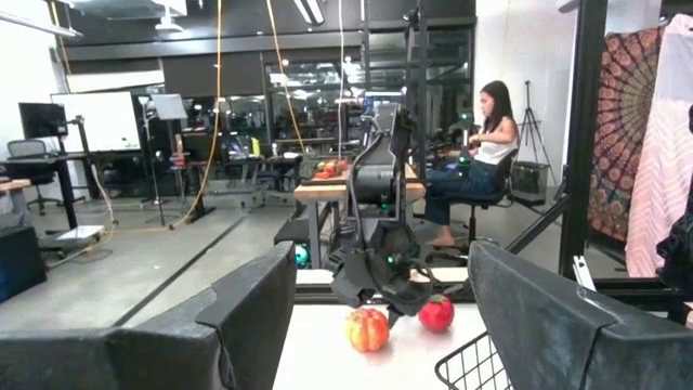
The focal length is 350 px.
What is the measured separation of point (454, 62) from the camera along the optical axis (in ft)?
15.91

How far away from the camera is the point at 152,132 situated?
4.32 metres

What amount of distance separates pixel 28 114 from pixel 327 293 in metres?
3.85

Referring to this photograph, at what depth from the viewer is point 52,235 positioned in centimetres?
365.4

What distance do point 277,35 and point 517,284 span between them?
517.5 centimetres

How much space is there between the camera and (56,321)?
2.39 meters

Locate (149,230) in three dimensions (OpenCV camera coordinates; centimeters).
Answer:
(-245.3, 38.7, 426.7)

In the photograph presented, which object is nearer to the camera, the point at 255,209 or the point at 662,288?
the point at 662,288

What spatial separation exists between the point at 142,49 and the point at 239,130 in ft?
5.49

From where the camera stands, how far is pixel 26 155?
3.33 metres

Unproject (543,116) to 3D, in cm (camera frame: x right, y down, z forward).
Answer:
(254.5, -108.3, 459.4)

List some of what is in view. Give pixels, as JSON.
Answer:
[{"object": "seated person", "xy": [487, 142]}]

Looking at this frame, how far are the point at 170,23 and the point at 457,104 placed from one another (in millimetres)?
3951

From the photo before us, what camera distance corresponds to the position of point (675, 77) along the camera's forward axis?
7.405ft

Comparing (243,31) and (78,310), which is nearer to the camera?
(78,310)

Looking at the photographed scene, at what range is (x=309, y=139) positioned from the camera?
15.924 ft

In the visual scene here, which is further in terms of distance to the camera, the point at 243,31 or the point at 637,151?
the point at 243,31

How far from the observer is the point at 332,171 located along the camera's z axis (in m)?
2.46
